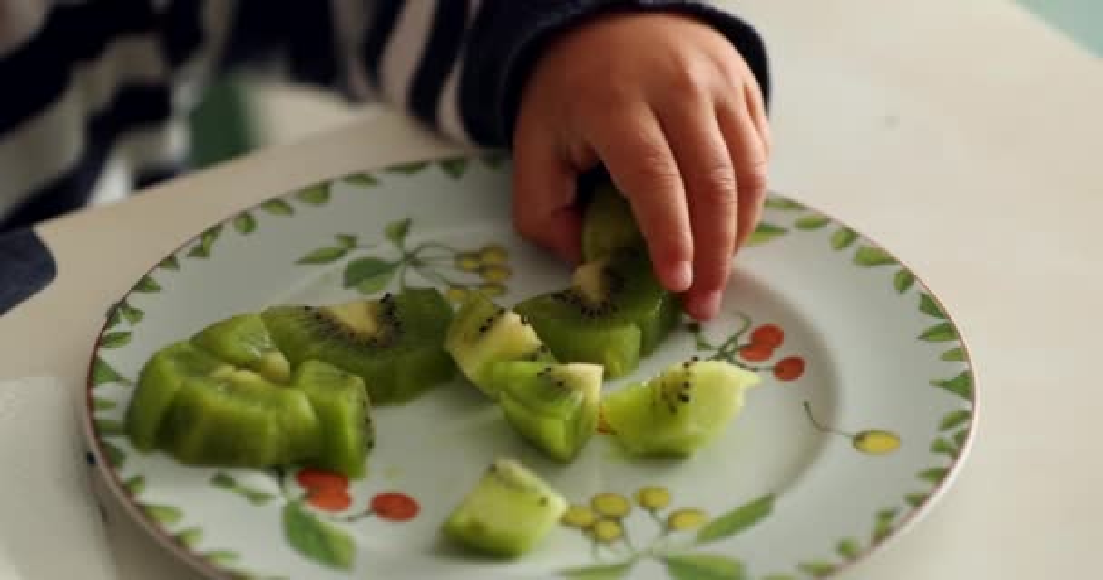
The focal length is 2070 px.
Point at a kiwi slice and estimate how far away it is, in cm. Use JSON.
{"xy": [372, 339], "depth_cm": 47.3}
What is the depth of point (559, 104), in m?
0.529
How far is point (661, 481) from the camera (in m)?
0.443
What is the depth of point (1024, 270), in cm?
52.3
